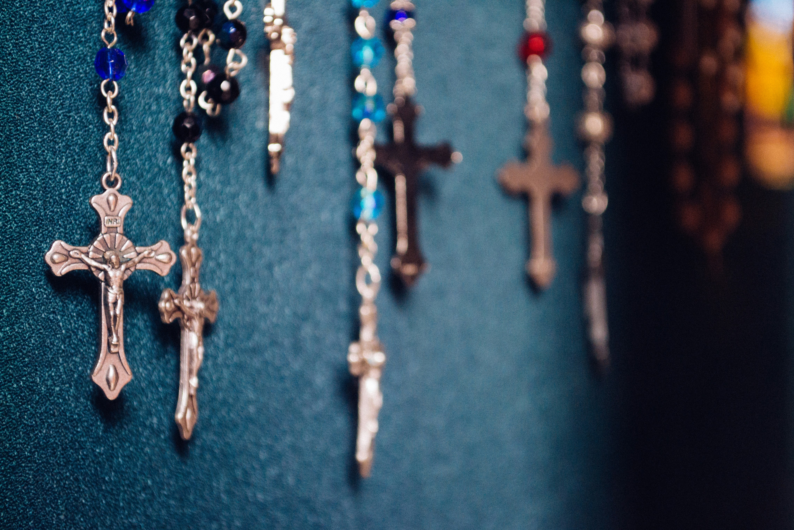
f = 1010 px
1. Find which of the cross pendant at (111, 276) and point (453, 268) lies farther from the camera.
It's point (453, 268).
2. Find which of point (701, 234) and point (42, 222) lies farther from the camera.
It's point (701, 234).
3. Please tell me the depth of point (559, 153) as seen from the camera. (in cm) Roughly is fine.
That's 29 cm.
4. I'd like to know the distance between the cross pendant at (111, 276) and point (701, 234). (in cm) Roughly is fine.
18 cm
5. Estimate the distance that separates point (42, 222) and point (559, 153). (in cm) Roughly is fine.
I'd say 15 cm.
